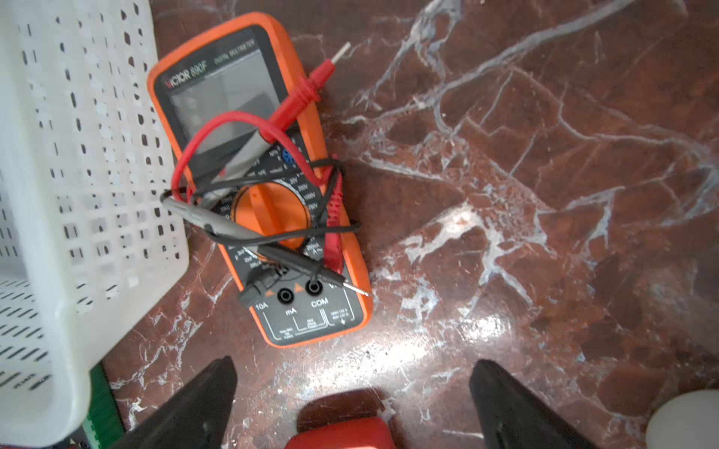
Depth reading at pixel [345, 235], in millimeters?
approximately 143 millimeters
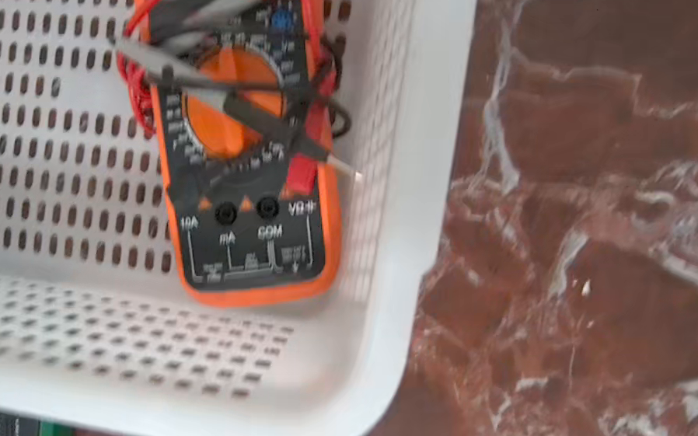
Depth reading at pixel [354, 139], in millimeters?
approximately 265 millimeters
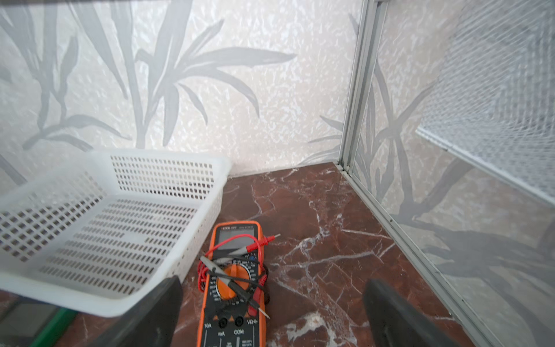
Depth reading at pixel [477, 49], in millimeters?
approximately 235 millimeters
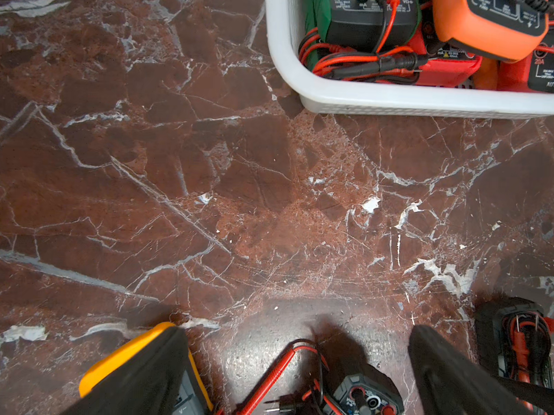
Depth reading at pixel [418, 249], in millimeters?
approximately 246 millimeters
